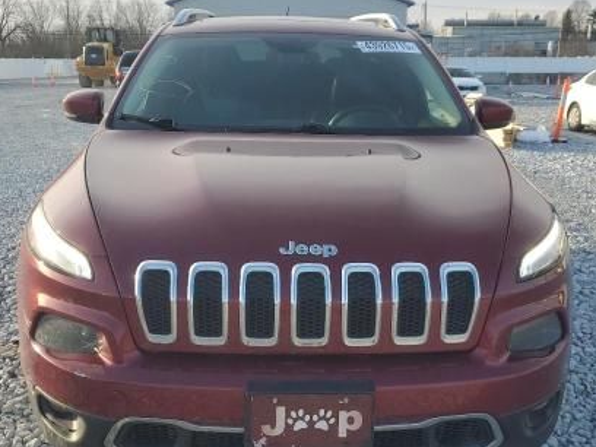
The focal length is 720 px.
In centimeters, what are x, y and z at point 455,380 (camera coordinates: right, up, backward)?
(46, -46, -210)

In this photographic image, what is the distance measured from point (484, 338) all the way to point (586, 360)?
192cm

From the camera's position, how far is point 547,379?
7.38 feet

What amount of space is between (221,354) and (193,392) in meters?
0.14

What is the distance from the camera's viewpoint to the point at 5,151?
1222 cm

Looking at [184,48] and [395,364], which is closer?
[395,364]

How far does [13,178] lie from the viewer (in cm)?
933

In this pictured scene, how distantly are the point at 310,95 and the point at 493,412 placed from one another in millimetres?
1896

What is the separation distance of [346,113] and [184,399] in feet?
6.00

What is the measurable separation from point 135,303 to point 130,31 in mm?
62779

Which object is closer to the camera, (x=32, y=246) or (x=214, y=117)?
(x=32, y=246)

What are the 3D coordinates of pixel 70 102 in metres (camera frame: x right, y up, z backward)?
(-1.21, 0.64, -3.87)

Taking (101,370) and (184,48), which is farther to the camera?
(184,48)

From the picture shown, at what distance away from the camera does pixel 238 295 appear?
82.5 inches

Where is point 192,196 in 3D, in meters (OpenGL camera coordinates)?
(-0.36, 0.09, -2.44)

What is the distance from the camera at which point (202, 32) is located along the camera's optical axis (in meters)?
3.94

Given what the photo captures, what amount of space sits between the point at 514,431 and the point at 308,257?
847 millimetres

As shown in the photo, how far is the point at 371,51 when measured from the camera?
3.85 meters

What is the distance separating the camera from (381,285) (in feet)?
6.98

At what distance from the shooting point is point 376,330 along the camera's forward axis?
6.98 feet

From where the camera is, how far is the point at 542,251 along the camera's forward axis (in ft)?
7.80
